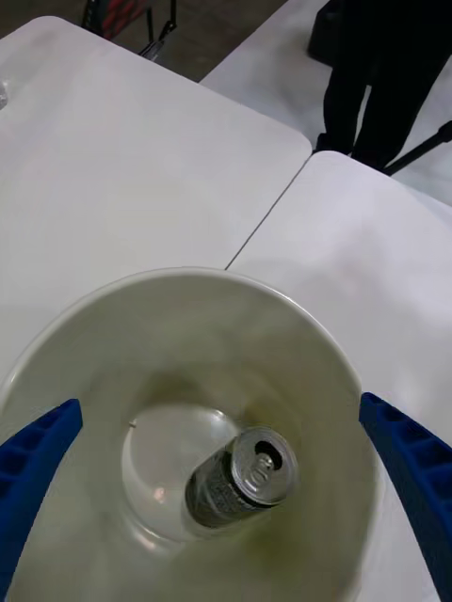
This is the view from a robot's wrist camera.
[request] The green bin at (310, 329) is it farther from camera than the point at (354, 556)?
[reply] yes
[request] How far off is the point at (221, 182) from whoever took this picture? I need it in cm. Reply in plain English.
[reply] The camera sees the point at (221, 182) at a depth of 55.9 centimetres.
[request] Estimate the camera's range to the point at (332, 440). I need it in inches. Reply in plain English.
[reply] From the lens, the point at (332, 440) is about 9.1 inches away.
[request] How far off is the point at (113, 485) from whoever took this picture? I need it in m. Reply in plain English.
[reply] The camera is separated from the point at (113, 485) by 0.317 metres.
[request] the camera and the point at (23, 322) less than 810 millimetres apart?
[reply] yes
